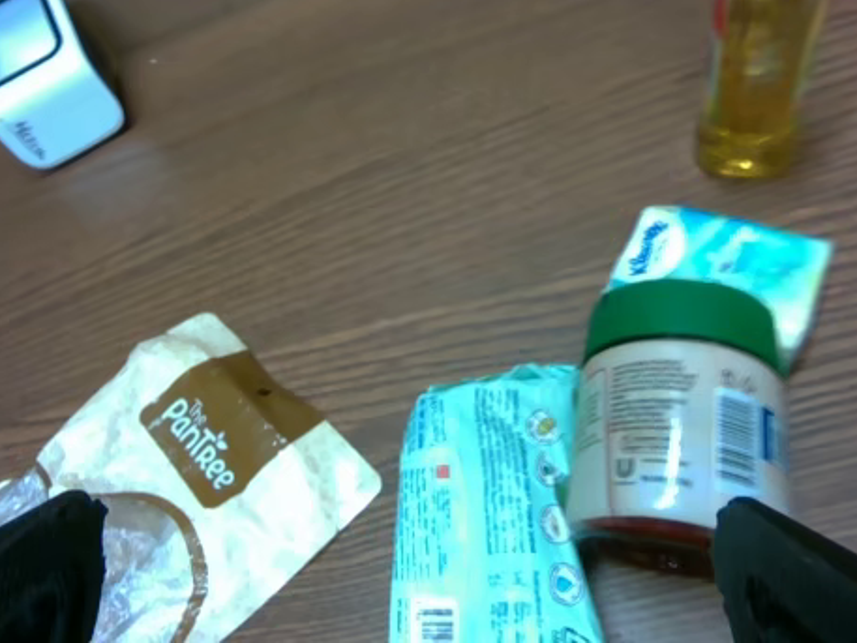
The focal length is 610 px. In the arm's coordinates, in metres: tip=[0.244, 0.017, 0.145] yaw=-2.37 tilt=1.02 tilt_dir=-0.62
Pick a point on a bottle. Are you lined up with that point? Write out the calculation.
Bottle: pixel (769, 6)
Where the gripper would land, going straight down: (529, 608)
Offset right in the picture ~ 0.115 m
Offset up in the picture ~ 0.197 m
Picture right, in the arm's axes = (cos(yaw), sin(yaw)) = (cos(-2.37), sin(-2.37)) = (-0.717, -0.697)
Picture up, in the arm's axes = (-sin(yaw), cos(yaw)) = (0.697, -0.717)
Move = offset right * picture right + offset up * picture up = 0.115 * (-0.717, -0.697) + 0.197 * (0.697, -0.717) = (0.055, -0.221) m
Goal = tip + move = (0.244, 0.017) + (0.055, -0.221) = (0.299, -0.204) m
Distance to move = sqrt(0.055**2 + (-0.221)**2) = 0.228 m
Lined up (within 0.02 m)? 0.228 >= 0.02, so no
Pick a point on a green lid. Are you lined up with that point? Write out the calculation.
Green lid: pixel (657, 308)
Where the gripper would land, going straight down: (529, 608)
Offset right in the picture ~ 0.053 m
Offset up in the picture ~ 0.085 m
Picture right, in the arm's axes = (cos(yaw), sin(yaw)) = (cos(-2.37), sin(-2.37)) = (-0.717, -0.697)
Picture up, in the arm's axes = (-sin(yaw), cos(yaw)) = (0.697, -0.717)
Move = offset right * picture right + offset up * picture up = 0.053 * (-0.717, -0.697) + 0.085 * (0.697, -0.717) = (0.021, -0.098) m
Goal = tip + move = (0.244, 0.017) + (0.021, -0.098) = (0.265, -0.081) m
Distance to move = sqrt(0.021**2 + (-0.098)**2) = 0.100 m
Lined up (within 0.02 m)? 0.100 >= 0.02, so no
